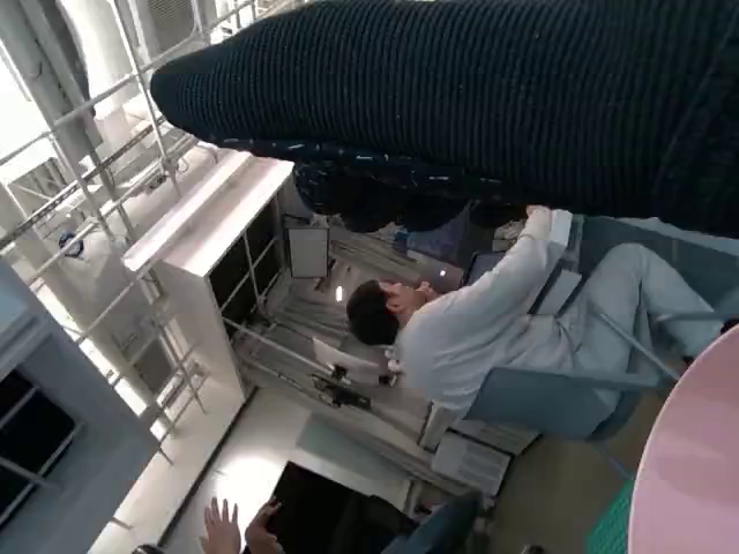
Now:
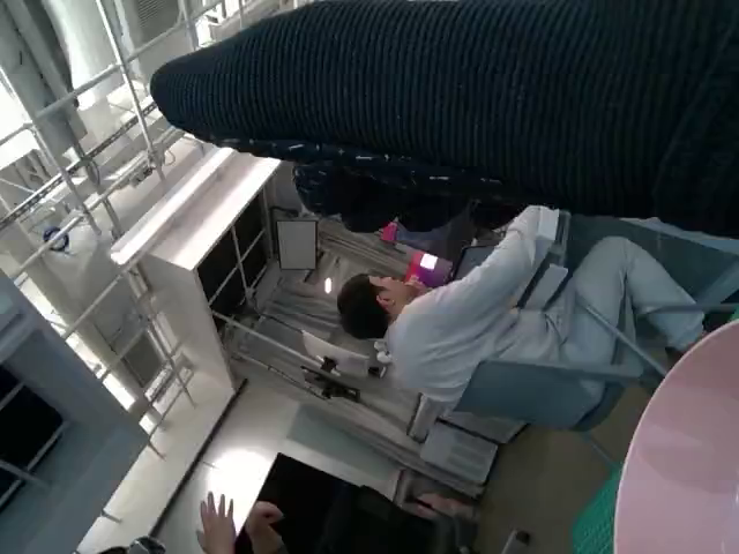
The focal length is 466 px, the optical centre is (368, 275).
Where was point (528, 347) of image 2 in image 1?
[540, 355]
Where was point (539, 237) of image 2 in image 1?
[551, 242]
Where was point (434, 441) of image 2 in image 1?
[446, 451]
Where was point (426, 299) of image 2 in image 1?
[436, 305]
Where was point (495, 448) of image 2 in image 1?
[508, 459]
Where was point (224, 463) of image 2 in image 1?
[234, 471]
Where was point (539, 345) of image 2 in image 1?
[552, 353]
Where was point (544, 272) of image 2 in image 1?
[556, 279]
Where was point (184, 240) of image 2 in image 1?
[196, 247]
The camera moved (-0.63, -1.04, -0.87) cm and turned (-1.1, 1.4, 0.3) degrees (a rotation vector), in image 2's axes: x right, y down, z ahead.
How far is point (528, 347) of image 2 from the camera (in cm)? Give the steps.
In image 1: (540, 355)
Lens distortion: small
With the camera's turn undone = (540, 355) rotated by (1.1, -1.4, -0.3) degrees = (527, 344)
Parallax in y = 344 − 347 = -3 px, too small to triangulate
Estimated depth ≈ 128.5 cm
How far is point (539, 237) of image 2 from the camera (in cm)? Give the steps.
In image 1: (551, 242)
Lens distortion: small
With the camera's turn undone = (551, 242) rotated by (1.1, -1.4, -0.3) degrees = (538, 232)
Parallax in y = 232 − 237 = -5 px, too small to triangulate
Estimated depth ≈ 129.4 cm
